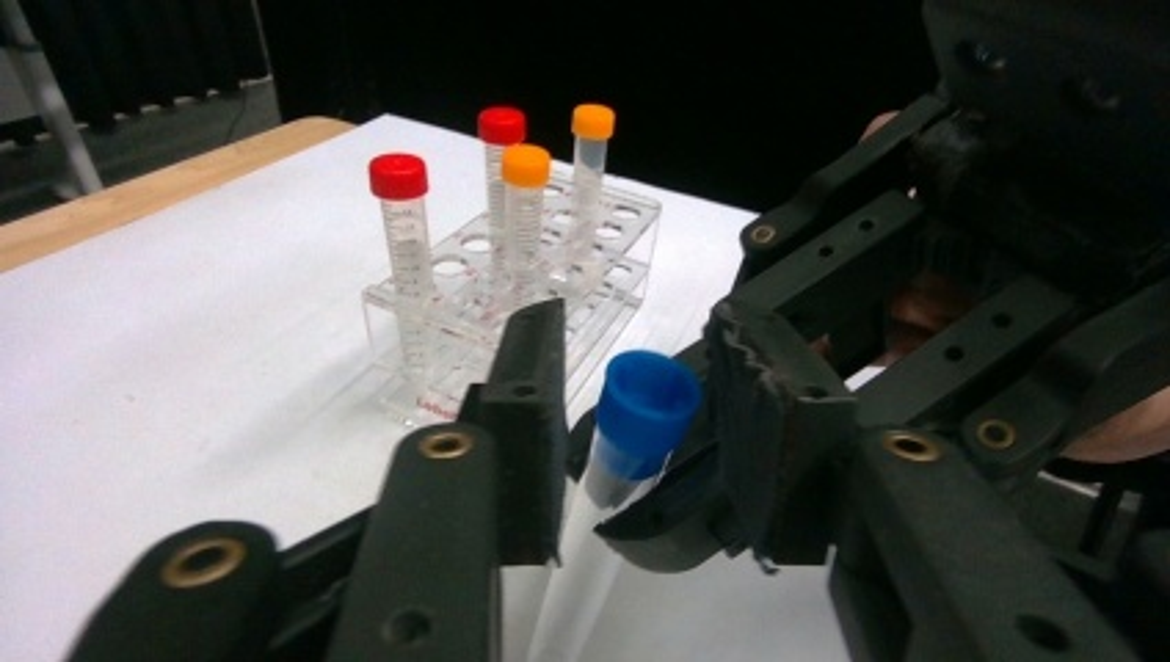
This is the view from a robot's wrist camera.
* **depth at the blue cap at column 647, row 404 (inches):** 3.8
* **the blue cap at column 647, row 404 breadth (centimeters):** 1.5
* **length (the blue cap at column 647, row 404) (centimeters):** 2.2
